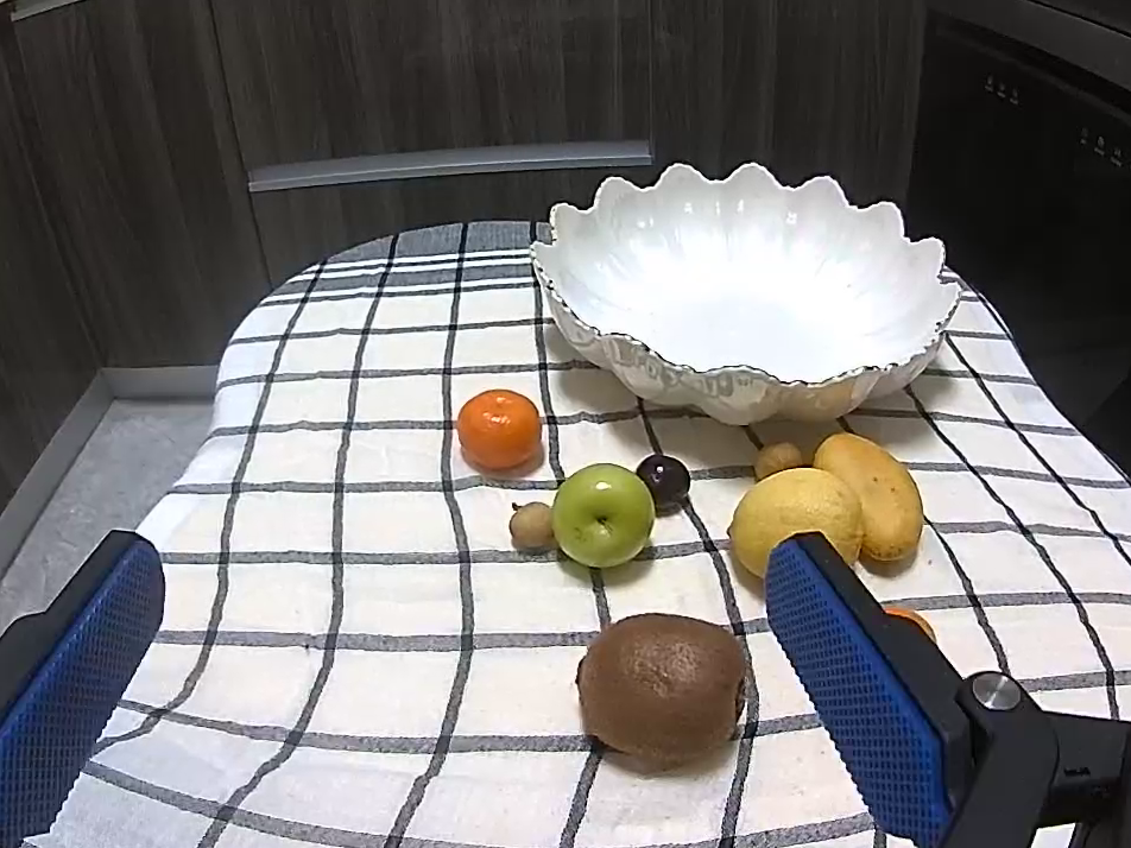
<question>Is the lemon at 800,500 lost if only the right half of the frame is kept?</question>
<answer>no</answer>
<question>When shrinking the frame from the left edge only, which survives the crop longest, the green apple at 601,506 or the lemon at 800,500?</question>
<answer>the lemon</answer>
<question>In top-left-origin pixel coordinates, would checking whether the y of the brown kiwi at 661,683 is below the y of the lemon at 800,500 numerically return true?</question>
<answer>no</answer>
